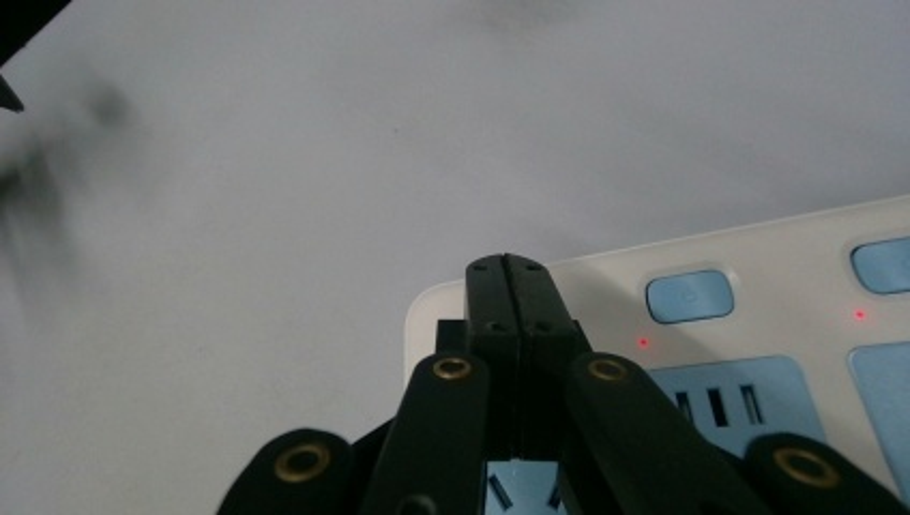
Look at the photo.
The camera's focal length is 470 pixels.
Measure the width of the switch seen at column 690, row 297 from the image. 1.1 centimetres
